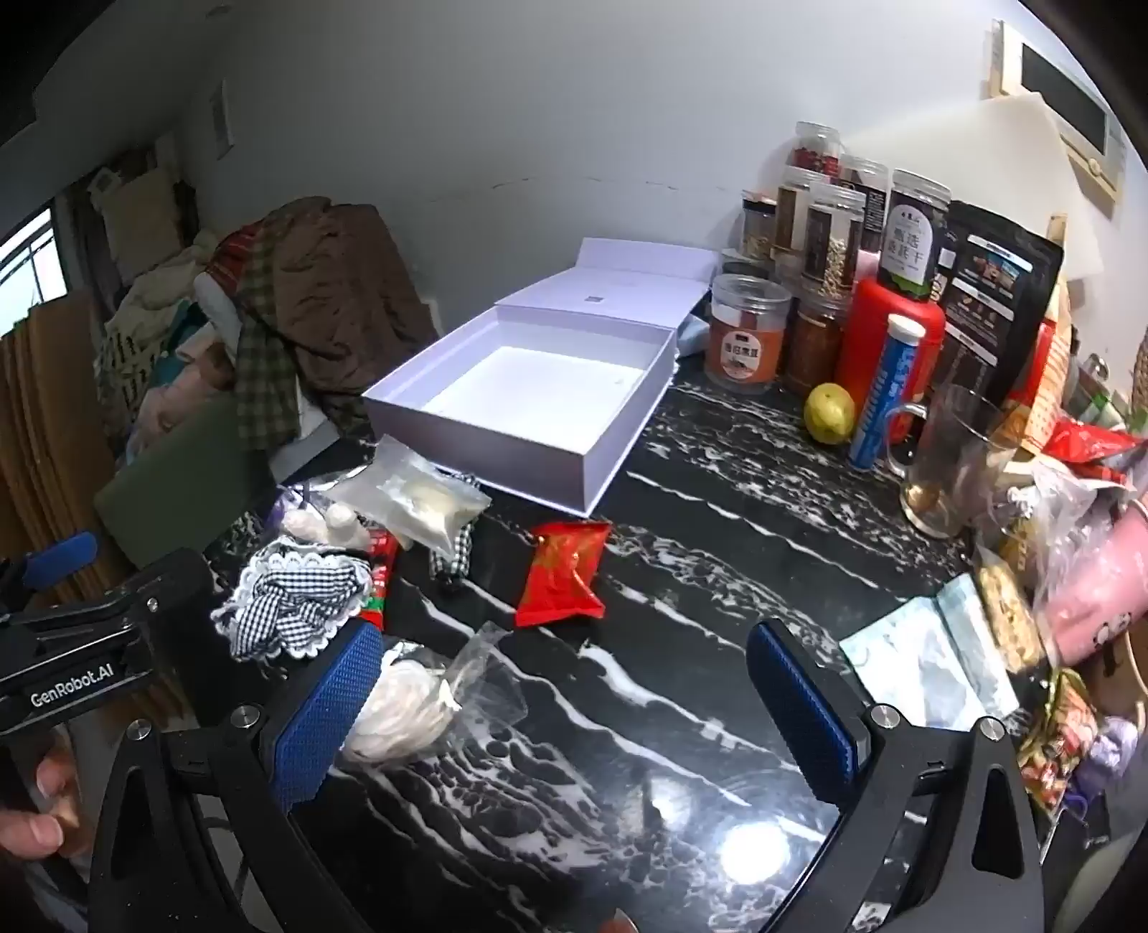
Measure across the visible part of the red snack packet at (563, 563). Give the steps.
Actual size: about 6.1 cm
Edges: (559, 619), (566, 522)
Apparent size = sqrt((566 - 559)^2 + (619 - 522)^2) = 97 px
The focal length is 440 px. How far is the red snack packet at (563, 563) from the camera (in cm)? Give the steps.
Depth = focal length * actual size / apparent size = 440 * 6.1 / 97 = 27.7 cm
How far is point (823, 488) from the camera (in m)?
0.33
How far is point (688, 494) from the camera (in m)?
0.33
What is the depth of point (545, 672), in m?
0.24
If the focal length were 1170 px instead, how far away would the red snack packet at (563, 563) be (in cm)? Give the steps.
Depth = focal length * actual size / apparent size = 1170 * 6.1 / 97 = 73.6 cm
